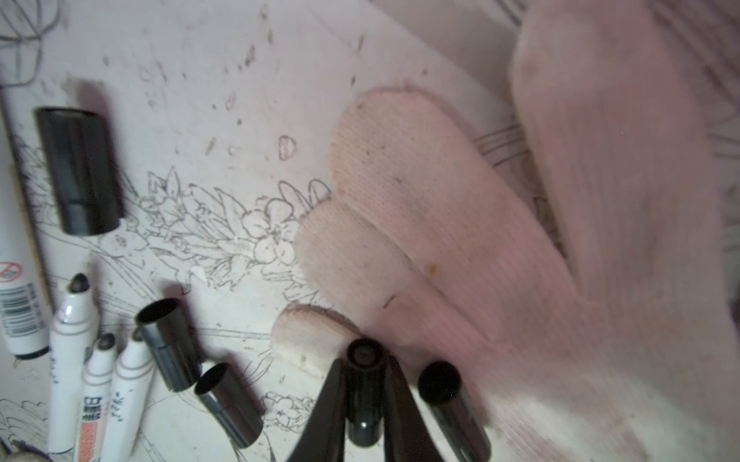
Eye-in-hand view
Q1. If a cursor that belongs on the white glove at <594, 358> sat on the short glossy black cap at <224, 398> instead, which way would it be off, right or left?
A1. left

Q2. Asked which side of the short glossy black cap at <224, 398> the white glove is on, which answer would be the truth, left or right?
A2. right

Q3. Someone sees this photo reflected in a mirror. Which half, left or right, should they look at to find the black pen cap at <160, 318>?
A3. right

